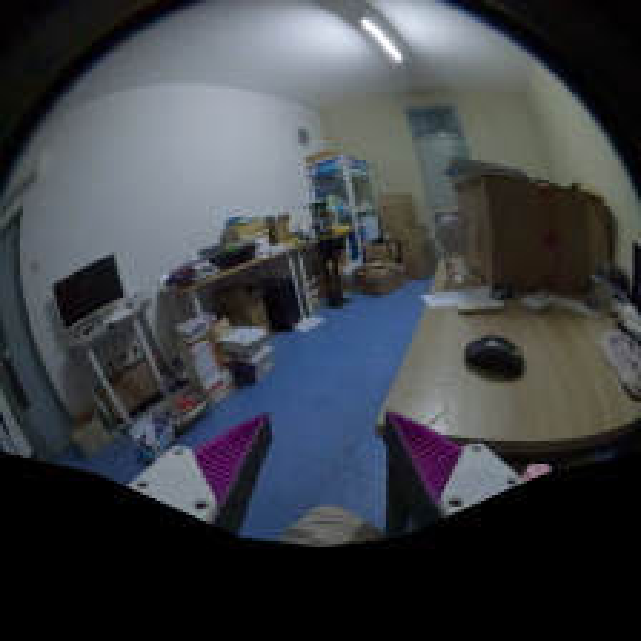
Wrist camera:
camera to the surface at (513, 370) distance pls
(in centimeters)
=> About 27.2 cm.
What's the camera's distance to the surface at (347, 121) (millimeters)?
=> About 3382 mm.
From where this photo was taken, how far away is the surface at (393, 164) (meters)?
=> About 3.375 m.
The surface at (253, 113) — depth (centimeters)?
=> About 231.8 cm.
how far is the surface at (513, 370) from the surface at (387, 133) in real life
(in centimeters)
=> About 438.0 cm.
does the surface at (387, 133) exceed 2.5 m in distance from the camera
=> Yes.
